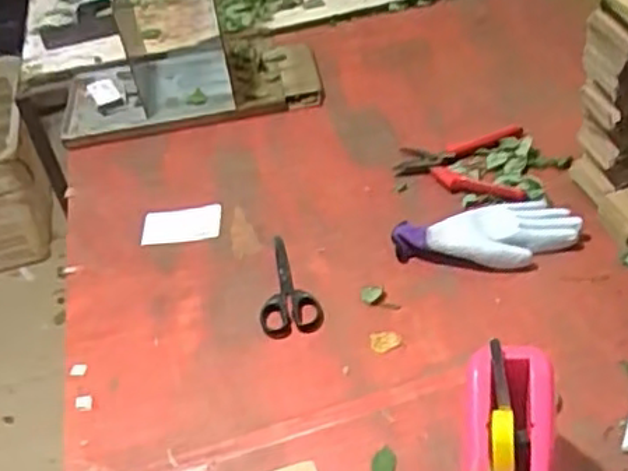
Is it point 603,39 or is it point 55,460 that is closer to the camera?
point 603,39

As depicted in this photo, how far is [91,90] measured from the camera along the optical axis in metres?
1.277

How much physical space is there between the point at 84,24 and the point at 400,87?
62.6cm

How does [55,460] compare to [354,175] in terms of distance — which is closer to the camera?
[354,175]

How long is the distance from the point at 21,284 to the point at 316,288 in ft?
5.083

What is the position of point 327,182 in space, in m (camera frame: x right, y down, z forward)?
(0.019, -0.067, 1.064)

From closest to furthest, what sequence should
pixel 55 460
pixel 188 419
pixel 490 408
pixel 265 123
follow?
1. pixel 490 408
2. pixel 188 419
3. pixel 265 123
4. pixel 55 460

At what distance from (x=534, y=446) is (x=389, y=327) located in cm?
27.3

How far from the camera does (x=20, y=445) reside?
6.110ft

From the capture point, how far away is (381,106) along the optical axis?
1.206 meters

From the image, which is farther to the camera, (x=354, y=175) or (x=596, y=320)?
(x=354, y=175)

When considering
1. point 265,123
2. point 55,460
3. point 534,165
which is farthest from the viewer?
point 55,460

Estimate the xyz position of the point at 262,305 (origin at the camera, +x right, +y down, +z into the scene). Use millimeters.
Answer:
(-56, 76, 881)

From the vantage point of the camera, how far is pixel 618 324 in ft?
2.592

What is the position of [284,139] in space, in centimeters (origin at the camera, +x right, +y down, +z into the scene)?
(-4.0, -13.5, 118.1)

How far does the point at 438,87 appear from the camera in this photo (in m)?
1.227

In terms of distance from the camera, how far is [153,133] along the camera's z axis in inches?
47.00

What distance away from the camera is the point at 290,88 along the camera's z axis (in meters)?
1.248

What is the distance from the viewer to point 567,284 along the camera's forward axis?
2.801ft

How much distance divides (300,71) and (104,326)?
54.0cm

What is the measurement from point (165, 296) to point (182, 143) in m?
0.336

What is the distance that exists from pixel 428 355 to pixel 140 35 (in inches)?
37.36

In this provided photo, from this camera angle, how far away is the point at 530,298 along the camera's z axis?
83.9 cm
